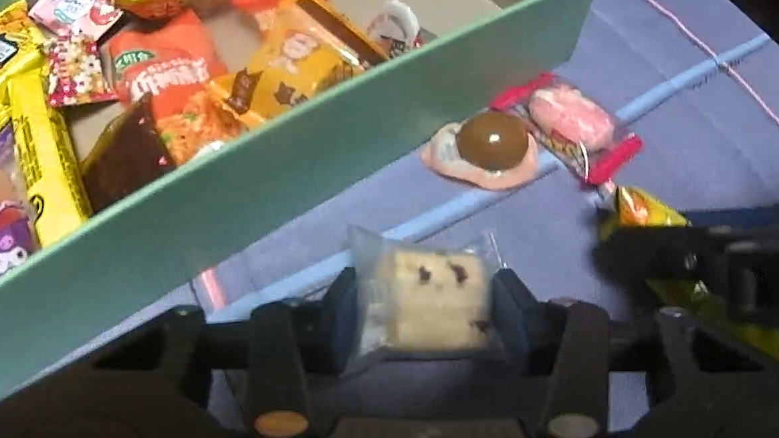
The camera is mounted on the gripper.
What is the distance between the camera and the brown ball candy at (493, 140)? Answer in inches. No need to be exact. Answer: The depth is 8 inches.
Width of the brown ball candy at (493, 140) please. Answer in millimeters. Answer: I'd estimate 30 millimeters.
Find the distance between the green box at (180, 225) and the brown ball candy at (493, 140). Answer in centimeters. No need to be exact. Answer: It's about 12 centimeters.
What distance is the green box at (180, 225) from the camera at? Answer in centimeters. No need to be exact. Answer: Estimated at 14 centimeters.
